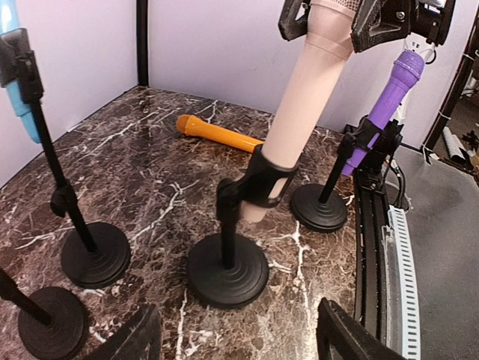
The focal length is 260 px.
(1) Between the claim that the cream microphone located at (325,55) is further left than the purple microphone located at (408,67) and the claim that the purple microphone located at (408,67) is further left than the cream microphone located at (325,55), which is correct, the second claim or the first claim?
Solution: The first claim.
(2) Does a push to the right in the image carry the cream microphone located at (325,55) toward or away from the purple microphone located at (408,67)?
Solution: Toward.
